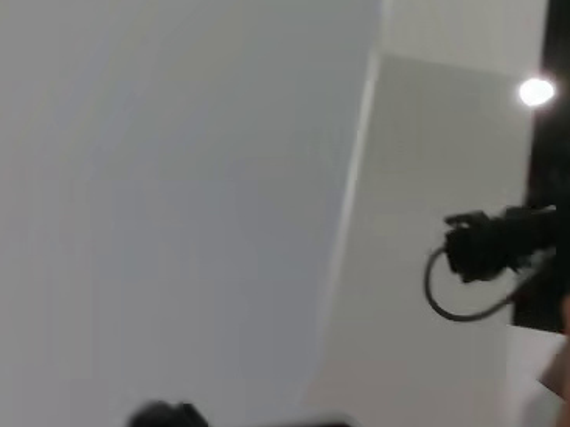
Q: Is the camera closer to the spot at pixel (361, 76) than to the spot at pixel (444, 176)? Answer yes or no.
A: Yes
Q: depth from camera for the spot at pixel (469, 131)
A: 7.0 ft
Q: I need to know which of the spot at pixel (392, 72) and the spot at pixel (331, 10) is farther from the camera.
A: The spot at pixel (392, 72)
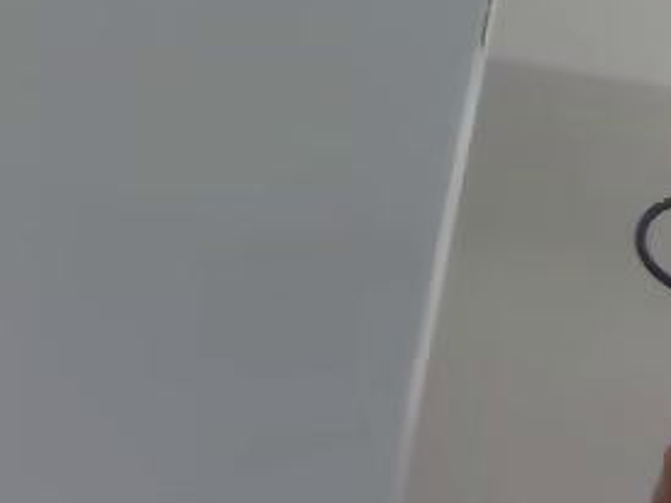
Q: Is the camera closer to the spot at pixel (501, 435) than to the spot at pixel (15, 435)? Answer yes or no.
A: No
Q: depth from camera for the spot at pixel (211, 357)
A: 3.0 ft
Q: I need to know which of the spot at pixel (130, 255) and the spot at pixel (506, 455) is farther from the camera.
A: The spot at pixel (506, 455)
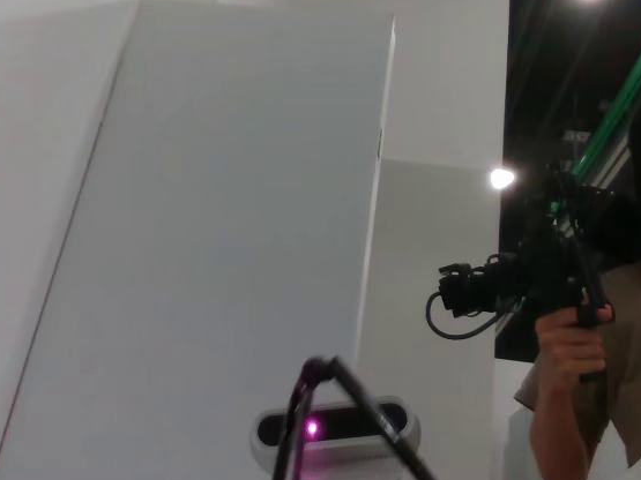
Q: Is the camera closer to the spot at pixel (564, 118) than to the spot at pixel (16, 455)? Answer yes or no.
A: No
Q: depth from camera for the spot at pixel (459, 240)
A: 7.0 ft
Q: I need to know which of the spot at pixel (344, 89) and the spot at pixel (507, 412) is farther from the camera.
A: The spot at pixel (507, 412)
